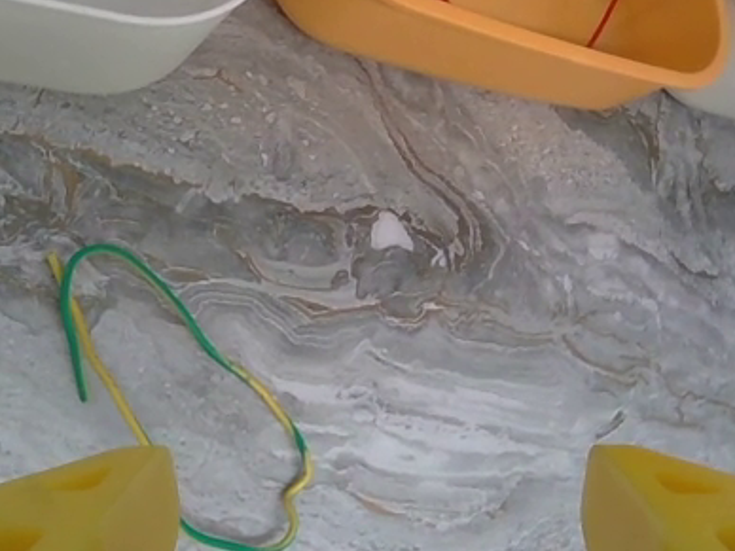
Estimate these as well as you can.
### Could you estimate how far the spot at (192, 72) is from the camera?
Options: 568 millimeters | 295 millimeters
295 millimeters

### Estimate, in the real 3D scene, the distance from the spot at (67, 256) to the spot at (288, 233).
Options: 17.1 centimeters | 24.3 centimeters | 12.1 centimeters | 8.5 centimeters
8.5 centimeters

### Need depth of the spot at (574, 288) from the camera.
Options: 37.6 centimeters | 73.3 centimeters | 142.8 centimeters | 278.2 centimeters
37.6 centimeters

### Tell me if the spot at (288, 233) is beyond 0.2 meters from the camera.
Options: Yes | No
Yes

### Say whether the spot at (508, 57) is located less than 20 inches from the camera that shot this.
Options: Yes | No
Yes

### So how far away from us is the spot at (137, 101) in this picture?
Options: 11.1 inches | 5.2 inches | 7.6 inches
11.1 inches

